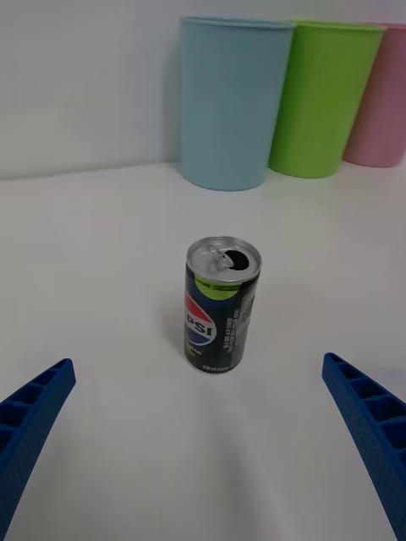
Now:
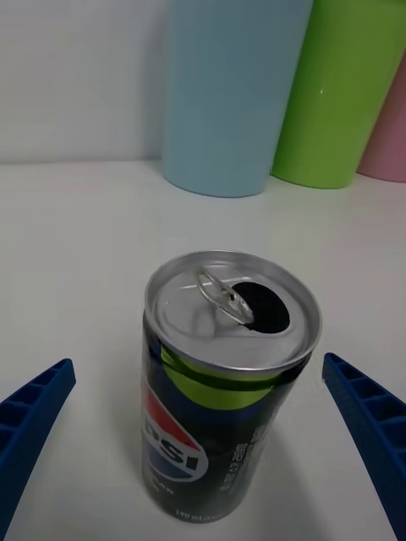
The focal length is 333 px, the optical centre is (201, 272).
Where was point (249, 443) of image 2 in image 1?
[233, 318]
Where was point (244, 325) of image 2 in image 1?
[229, 267]
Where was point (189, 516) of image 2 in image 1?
[209, 368]
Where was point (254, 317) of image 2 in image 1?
[233, 264]
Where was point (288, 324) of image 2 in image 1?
[248, 265]
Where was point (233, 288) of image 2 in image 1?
[225, 253]
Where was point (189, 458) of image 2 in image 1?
[207, 329]
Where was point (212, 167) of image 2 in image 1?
[220, 168]
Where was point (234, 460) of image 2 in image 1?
[227, 327]
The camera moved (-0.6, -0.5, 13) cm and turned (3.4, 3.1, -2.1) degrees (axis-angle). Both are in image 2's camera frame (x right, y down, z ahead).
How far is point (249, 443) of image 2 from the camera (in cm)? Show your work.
Same point in image 1: (233, 318)
Lens distortion: small
Without the rotation = (233, 318) rotated by (-3.4, -3.1, 2.1) degrees = (213, 339)
Parallax in y = 339 - 443 = -104 px
Pixels from centre = 339 - 272 = 67 px
Depth = (focal length * move down - pixels from centre * move ahead) / parallax = (333 * (-0.5) - 67 * 13) / (-104) = (-166.5 - 871) / (-104) = -1037.5 / (-104) = 10.0 cm
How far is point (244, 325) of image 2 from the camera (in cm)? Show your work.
Same point in image 1: (229, 267)
Lens distortion: small
Without the rotation = (229, 267) rotated by (-3.4, -3.1, 2.1) degrees = (211, 287)
Parallax in y = 287 - 325 = -38 px
Pixels from centre = 287 - 272 = 15 px
Depth = (focal length * move down - pixels from centre * move ahead) / parallax = (333 * (-0.5) - 15 * 13) / (-38) = (-166.5 - 195) / (-38) = -361.5 / (-38) = 9.5 cm
